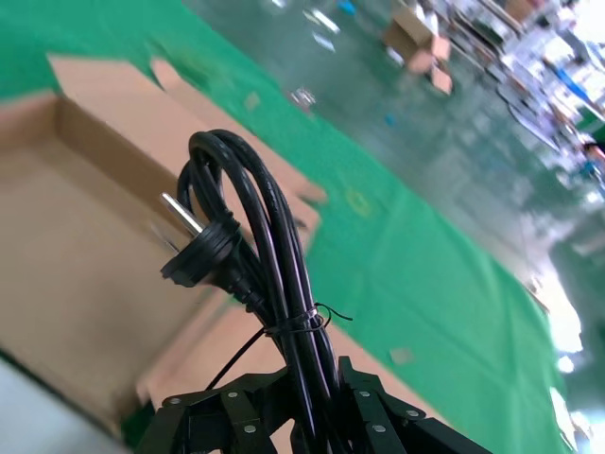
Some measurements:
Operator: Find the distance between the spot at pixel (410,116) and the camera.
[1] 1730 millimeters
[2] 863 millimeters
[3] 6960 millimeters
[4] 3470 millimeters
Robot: 4
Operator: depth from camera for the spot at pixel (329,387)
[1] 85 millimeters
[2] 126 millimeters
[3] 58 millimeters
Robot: 2
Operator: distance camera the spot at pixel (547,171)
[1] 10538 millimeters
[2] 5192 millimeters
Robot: 2
